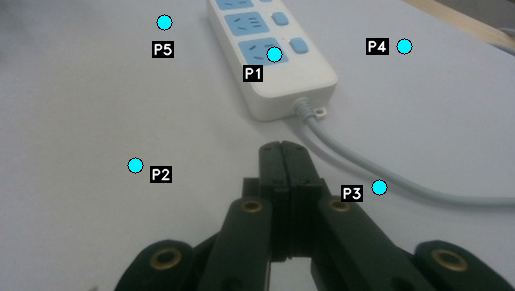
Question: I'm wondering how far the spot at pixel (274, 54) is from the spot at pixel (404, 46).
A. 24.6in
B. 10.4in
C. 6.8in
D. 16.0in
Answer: C. 6.8in

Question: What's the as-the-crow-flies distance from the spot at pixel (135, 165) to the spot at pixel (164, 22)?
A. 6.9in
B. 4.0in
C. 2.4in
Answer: A. 6.9in

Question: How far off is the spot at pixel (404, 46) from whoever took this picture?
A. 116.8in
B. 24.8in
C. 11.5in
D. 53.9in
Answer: C. 11.5in

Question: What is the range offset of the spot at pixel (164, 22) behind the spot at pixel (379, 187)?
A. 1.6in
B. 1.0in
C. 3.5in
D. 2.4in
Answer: C. 3.5in

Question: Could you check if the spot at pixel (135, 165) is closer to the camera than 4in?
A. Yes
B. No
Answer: B. No

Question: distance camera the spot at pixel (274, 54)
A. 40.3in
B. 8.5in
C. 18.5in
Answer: B. 8.5in

